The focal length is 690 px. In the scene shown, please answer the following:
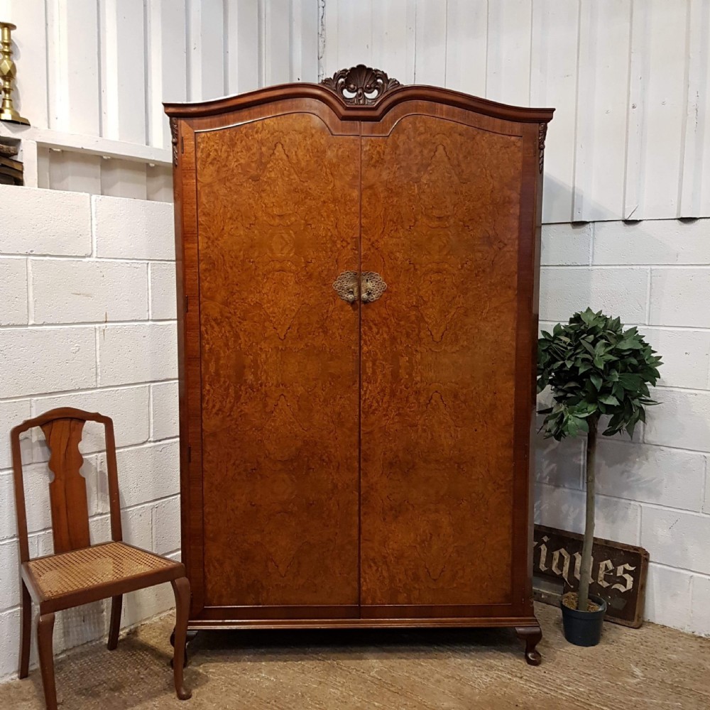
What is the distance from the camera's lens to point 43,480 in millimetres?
2219

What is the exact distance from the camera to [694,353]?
2404mm

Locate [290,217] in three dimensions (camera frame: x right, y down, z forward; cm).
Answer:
(-20, -42, 212)

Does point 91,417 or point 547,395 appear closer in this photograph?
point 91,417

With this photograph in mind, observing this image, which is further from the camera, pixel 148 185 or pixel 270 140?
pixel 148 185

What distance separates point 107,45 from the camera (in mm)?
2336

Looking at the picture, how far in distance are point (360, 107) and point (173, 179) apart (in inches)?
24.5

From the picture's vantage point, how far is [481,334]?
2.17 m

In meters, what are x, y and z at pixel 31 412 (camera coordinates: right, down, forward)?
(-1.02, 0.18, 2.18)

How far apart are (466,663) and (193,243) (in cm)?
160

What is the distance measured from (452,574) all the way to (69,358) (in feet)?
4.70

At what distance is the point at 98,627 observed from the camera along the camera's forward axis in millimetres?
2393

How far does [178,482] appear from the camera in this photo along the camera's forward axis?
2.64 m

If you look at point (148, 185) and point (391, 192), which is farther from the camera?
point (148, 185)

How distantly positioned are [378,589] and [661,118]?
1.86 meters

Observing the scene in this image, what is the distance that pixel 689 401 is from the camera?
7.97 ft

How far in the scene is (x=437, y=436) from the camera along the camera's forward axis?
7.23 ft

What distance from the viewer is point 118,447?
243cm

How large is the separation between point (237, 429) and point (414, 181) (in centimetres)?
95

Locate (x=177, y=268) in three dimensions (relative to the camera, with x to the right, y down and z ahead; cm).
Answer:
(-55, -27, 216)

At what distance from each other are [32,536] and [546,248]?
2.08m
